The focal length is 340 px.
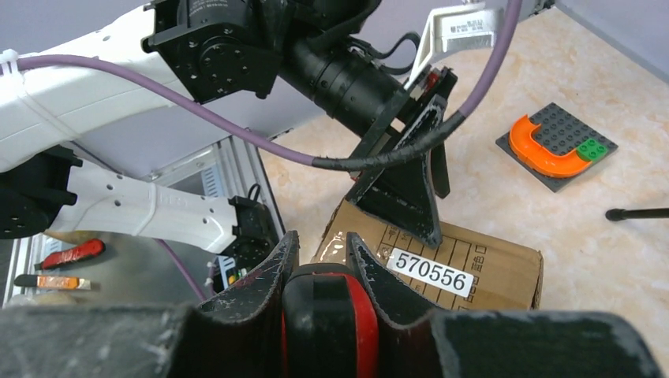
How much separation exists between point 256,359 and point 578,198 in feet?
1.993

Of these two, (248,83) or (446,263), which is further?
(446,263)

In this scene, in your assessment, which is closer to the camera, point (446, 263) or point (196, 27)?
point (196, 27)

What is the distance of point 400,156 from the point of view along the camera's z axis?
21.3 centimetres

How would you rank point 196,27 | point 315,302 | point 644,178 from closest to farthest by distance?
1. point 315,302
2. point 196,27
3. point 644,178

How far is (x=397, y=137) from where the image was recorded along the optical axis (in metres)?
0.256

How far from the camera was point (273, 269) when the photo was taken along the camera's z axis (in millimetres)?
104

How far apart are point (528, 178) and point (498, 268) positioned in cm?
34.7

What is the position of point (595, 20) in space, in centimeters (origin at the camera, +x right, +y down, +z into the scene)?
(52.0, -34.2, 67.2)

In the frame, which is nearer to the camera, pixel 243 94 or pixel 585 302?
pixel 585 302

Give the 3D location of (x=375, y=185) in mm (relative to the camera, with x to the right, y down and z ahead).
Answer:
(31, -4, 261)

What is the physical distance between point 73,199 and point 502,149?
61.0 centimetres

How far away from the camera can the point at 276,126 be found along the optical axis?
31.22 inches

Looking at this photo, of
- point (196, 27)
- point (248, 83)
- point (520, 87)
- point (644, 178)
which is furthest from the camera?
point (520, 87)

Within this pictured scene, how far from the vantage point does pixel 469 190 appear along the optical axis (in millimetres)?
571

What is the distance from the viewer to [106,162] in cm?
68.9

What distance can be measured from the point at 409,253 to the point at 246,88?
0.627 ft

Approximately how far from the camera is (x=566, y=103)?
0.603m

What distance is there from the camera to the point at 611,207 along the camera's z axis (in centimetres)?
50.4

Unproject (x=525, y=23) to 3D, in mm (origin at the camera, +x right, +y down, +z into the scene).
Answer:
(405, -357, 715)

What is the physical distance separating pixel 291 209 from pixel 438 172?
35.3 centimetres

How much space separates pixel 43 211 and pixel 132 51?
7.47 inches

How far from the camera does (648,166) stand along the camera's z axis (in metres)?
0.518
